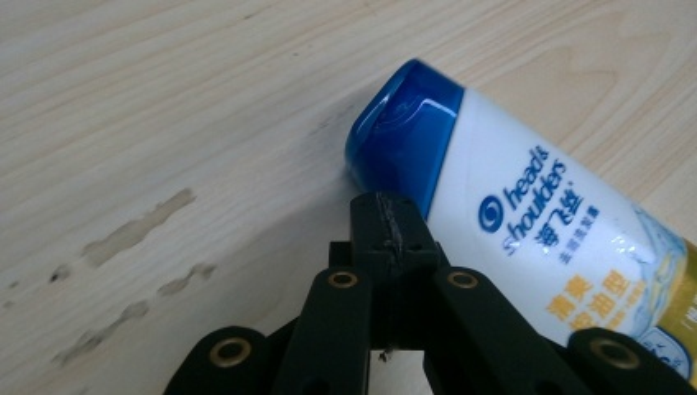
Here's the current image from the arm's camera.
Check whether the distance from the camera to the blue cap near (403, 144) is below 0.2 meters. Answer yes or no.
Yes.
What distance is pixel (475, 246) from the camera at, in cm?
11 centimeters.
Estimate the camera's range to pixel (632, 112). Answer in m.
0.16 meters.
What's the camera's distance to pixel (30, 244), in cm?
12 centimeters.
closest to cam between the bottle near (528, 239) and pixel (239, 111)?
The bottle near (528, 239).
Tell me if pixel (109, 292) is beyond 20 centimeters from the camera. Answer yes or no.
No.
